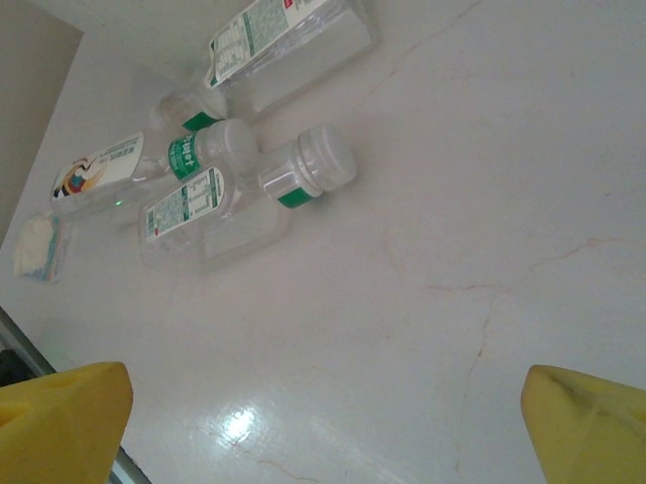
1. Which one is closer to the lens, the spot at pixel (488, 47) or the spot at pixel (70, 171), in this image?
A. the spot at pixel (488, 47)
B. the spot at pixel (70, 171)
A
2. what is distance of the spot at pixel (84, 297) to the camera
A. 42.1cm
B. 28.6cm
A
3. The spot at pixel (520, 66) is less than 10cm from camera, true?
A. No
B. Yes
A
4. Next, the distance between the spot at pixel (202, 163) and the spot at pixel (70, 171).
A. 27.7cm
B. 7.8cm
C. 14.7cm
C
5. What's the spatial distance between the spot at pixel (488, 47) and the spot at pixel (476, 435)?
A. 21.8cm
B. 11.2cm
A
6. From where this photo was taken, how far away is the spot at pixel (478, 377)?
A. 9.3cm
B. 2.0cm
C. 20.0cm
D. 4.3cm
C
